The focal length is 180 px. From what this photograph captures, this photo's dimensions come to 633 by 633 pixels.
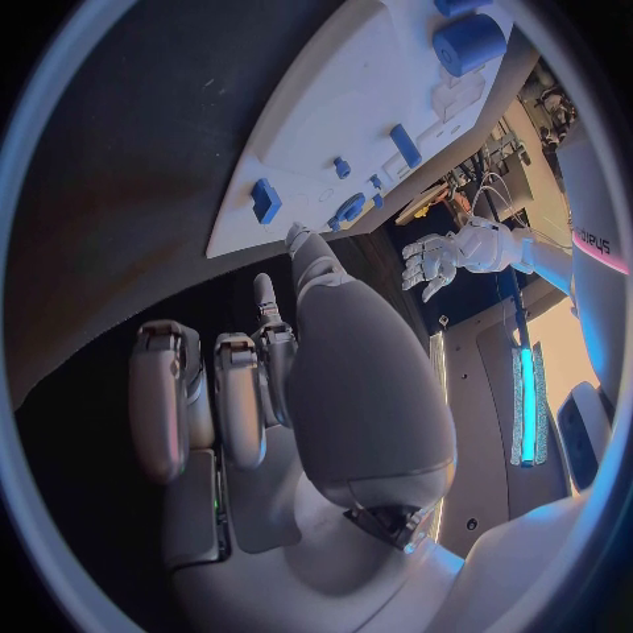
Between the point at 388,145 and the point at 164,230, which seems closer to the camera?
the point at 164,230

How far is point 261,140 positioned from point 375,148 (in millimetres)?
139

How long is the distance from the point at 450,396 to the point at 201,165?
84.05 inches

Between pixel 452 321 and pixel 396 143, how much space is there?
278.7 cm

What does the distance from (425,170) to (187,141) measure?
518 mm

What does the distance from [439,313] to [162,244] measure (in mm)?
2904

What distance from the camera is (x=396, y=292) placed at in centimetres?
170.7

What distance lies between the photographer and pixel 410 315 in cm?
187.8

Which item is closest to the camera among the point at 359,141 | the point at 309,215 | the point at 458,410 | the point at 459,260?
the point at 359,141

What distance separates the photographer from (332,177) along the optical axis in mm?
185

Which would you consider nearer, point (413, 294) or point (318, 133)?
point (318, 133)

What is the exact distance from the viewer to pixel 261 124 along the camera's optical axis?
0.09m

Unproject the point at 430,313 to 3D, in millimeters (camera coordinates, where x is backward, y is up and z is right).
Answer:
(-2312, 36, 1771)

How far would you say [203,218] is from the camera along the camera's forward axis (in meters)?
0.14

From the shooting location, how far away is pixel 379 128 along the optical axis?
129 millimetres

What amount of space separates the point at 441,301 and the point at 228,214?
9.118ft

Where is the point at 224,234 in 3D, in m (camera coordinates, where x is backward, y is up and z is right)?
(-0.172, 0.072, -0.095)

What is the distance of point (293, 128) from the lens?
9.4 cm

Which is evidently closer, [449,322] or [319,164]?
[319,164]

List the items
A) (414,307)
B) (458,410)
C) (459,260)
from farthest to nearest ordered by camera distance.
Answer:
1. (414,307)
2. (458,410)
3. (459,260)

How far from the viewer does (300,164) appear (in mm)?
134

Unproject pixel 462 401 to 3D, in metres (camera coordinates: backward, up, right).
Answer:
(-1.264, -0.655, 1.436)

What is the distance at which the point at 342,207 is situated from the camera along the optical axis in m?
0.28
